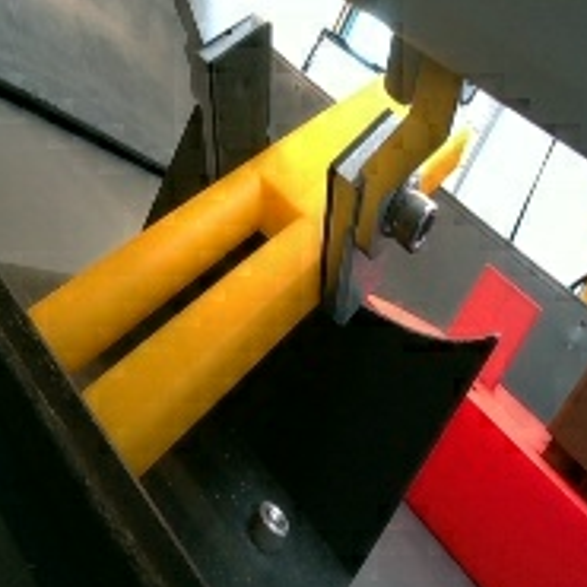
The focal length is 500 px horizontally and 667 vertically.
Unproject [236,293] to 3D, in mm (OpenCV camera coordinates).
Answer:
(-13, 0, 115)

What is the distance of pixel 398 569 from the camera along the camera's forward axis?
188 millimetres

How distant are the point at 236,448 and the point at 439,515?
126 millimetres

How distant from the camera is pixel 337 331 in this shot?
15.3cm

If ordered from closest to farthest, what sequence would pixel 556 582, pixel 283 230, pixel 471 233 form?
pixel 283 230 < pixel 556 582 < pixel 471 233

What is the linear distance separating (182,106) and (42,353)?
16.72 inches

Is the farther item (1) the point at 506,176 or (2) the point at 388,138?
(1) the point at 506,176

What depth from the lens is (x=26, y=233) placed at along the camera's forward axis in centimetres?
19.0

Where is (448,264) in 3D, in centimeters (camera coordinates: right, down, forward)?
(17.4, -2.3, 56.7)

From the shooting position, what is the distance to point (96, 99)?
36.0cm

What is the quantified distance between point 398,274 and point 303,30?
331.5cm

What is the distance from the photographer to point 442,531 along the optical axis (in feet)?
0.772

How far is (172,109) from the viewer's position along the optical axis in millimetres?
451

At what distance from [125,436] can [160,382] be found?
11mm

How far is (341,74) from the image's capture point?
2.479 m

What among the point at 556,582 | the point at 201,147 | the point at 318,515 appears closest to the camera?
the point at 318,515

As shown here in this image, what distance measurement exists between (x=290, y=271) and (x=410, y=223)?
2.9 centimetres

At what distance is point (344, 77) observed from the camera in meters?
2.471

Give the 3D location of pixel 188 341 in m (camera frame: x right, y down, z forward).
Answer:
(-0.023, 0.008, 0.106)

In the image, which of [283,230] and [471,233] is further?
[471,233]

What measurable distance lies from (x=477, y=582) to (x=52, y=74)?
338 mm

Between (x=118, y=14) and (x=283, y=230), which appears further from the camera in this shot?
(x=118, y=14)

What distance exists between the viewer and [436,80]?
0.098 meters
